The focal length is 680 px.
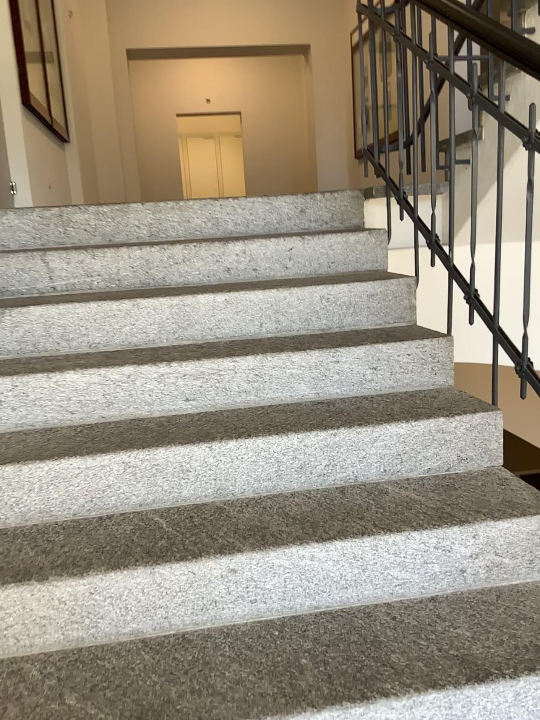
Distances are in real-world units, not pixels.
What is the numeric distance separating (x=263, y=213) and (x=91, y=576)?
5.68 feet

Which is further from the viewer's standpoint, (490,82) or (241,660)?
(490,82)

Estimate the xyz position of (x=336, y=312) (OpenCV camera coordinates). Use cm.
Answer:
(22, -16, 225)

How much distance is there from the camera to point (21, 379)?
74.9 inches

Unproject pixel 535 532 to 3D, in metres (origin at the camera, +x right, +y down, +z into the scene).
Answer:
(0.59, 0.38, 1.50)

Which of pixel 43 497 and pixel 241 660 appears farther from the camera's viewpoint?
pixel 43 497

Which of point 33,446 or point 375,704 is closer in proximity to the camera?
point 375,704

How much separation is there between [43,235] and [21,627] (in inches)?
65.4

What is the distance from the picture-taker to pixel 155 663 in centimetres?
130

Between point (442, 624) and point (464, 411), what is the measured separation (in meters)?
0.62

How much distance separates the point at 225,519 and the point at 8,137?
276 cm

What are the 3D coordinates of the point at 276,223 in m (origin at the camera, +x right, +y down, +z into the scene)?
(0.03, -0.54, 2.69)

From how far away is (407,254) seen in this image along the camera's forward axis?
8.65 feet

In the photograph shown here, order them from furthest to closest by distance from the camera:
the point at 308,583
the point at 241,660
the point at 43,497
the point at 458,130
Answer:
1. the point at 458,130
2. the point at 43,497
3. the point at 308,583
4. the point at 241,660

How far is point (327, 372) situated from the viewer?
200cm

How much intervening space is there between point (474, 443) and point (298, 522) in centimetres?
54

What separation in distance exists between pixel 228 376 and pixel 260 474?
37cm

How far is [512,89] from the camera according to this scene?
6.79 ft

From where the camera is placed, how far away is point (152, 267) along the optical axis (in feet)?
8.00

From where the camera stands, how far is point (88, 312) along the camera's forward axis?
85.7 inches

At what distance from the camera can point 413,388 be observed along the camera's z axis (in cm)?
199

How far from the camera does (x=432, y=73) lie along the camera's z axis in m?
2.11

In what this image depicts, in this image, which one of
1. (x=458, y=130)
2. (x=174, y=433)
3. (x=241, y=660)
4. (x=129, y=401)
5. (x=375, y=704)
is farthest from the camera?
(x=458, y=130)
